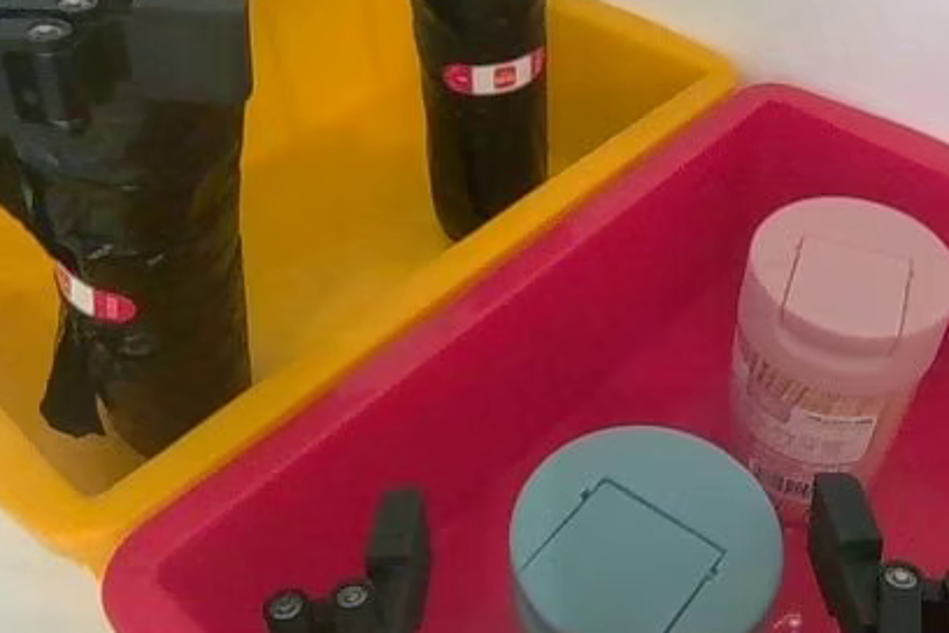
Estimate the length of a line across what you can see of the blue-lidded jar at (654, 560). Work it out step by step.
Physical size ≈ 4.5 cm
Opposite edges: (512, 560), (782, 560)
Size in pixels = 782 − 512 = 270 px
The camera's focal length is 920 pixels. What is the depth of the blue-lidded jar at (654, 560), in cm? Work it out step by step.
Depth = focal length × physical size ÷ size in pixels = 920 × 4.5 ÷ 270 = 15.3 cm
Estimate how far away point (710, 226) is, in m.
0.287
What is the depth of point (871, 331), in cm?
19.5
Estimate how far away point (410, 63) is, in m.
0.382
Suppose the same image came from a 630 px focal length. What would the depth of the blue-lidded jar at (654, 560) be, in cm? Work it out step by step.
Depth = focal length × physical size ÷ size in pixels = 630 × 4.5 ÷ 270 = 10.5 cm
